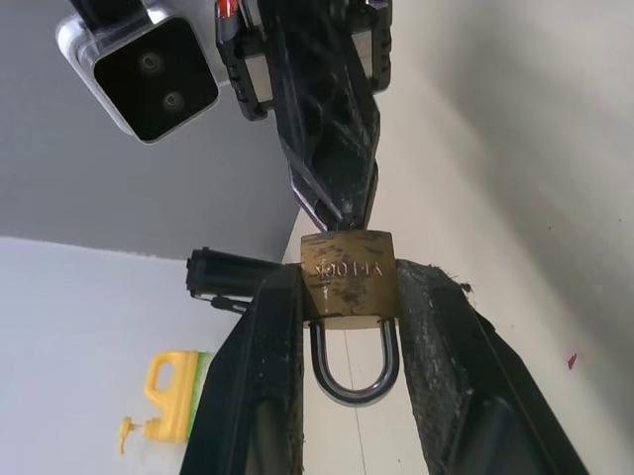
What distance is there between the spot at column 435, row 422 and the spot at column 454, row 307 (cm)?
=> approximately 2.1cm
Tell me the distance from the viewpoint to the spot at column 298, row 40. Give it in cm.
=> approximately 11.0cm
So which is further, the spot at column 488, row 262 or the spot at column 454, row 307?
=> the spot at column 488, row 262
How far back from the lens is the spot at column 85, row 41 (cm)?
=> approximately 13.5cm
From where this photo was taken, how far away is the spot at column 580, row 307 (cm)?
=> approximately 15.4cm
